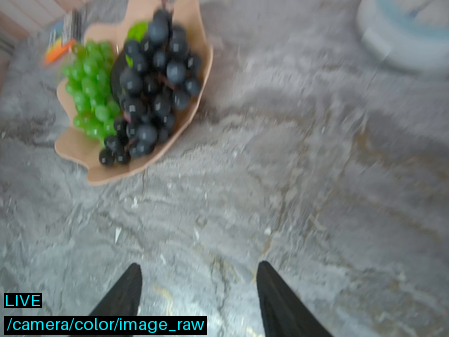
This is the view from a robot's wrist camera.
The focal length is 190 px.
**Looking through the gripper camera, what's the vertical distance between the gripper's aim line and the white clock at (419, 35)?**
Up 10.8 cm.

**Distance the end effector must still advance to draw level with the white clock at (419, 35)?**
12.1 cm.

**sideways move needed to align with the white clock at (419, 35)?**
Right 17.8 cm.

